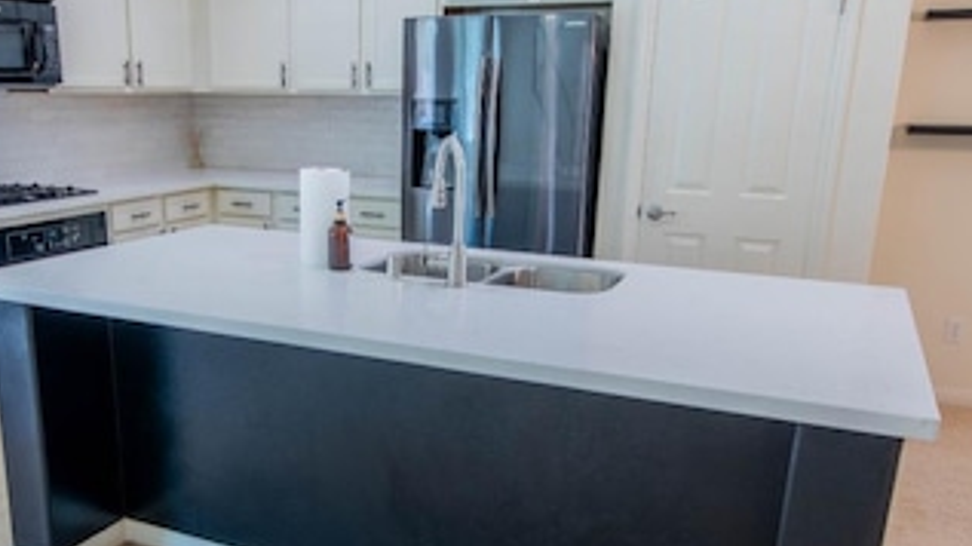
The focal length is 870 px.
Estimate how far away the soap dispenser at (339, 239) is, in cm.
244.9
